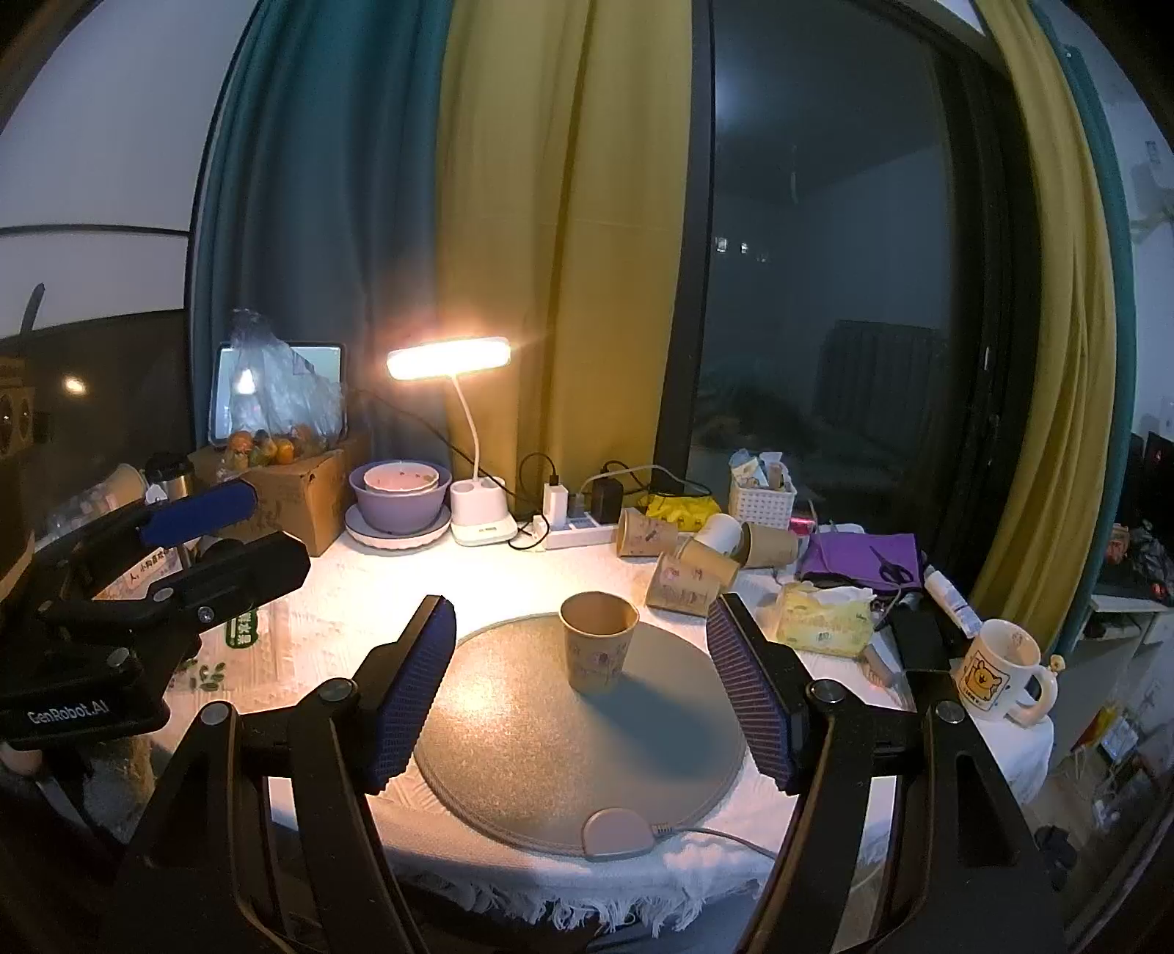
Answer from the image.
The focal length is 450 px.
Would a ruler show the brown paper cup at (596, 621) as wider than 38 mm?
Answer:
yep
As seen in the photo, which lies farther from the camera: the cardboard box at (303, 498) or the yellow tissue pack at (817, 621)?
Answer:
Looking at the cardboard box at (303, 498) and the yellow tissue pack at (817, 621), the one further back is the cardboard box.
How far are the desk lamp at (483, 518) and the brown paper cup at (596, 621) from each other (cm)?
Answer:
The distance from the desk lamp at (483, 518) to the brown paper cup at (596, 621) is 33.5 cm.
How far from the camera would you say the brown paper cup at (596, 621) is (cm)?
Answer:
The brown paper cup at (596, 621) is at a depth of 42.9 cm.
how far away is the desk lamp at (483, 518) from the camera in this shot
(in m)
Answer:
The desk lamp at (483, 518) sits 0.705 m from the camera.
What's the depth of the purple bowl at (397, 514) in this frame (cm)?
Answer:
The purple bowl at (397, 514) is at a depth of 62.8 cm.
